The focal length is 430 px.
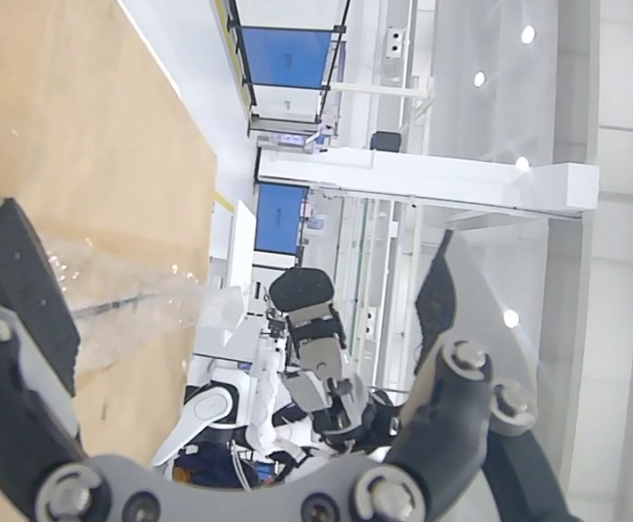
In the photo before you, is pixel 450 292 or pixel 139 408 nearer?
pixel 450 292

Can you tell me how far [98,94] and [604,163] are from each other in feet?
19.11

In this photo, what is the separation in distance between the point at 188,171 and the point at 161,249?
62 millimetres

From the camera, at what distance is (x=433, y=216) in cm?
689.3

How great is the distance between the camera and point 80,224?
13.8cm

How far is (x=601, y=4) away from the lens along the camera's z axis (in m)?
4.70

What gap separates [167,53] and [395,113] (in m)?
4.51

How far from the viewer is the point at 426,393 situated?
0.281ft

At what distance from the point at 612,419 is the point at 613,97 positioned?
342.1cm

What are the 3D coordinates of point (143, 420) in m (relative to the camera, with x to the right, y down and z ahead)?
(-0.102, 0.097, 0.249)

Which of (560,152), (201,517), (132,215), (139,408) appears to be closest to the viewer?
(201,517)

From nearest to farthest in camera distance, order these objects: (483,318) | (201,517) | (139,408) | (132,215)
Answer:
(201,517)
(483,318)
(132,215)
(139,408)

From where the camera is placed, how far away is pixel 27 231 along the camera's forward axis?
88 mm

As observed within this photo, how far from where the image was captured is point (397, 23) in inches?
226.76

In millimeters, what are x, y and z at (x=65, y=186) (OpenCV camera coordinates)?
(-81, -24, 125)

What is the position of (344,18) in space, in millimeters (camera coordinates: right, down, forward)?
(269, -2156, 3690)

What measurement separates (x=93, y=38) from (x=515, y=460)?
0.16m

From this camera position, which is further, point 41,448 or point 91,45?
point 91,45

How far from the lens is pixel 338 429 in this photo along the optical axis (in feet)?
1.26

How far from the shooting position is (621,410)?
514.2cm

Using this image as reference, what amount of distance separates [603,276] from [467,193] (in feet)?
5.30

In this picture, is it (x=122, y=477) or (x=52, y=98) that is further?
(x=52, y=98)

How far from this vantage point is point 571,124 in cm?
508.9
